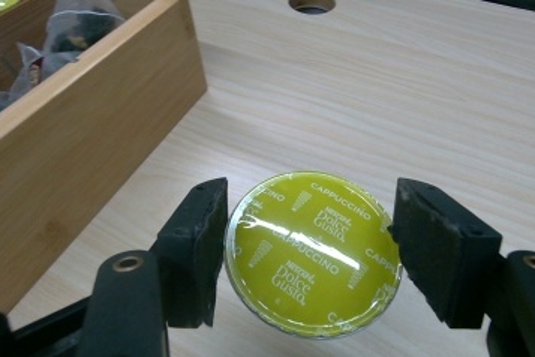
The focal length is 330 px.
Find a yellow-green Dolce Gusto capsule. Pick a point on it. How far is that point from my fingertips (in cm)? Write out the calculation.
Where the fingertips would meet: at (308, 198), depth ≈ 11.2 cm
Yellow-green Dolce Gusto capsule: at (315, 267), depth ≈ 8.2 cm
Ahead = object depth - fingertip depth = 8.2 - 11.2 = -3.0 cm
Right of the fingertips ≈ -0.1 cm
Down from the fingertips ≈ 1.6 cm
Straight-line distance = √(ahead² + right² + down²) = √((-3.0)² + (-0.1)² + 1.6²) = 3.4 cm
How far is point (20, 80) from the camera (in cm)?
17.5
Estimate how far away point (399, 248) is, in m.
0.09
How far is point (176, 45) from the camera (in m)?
0.21
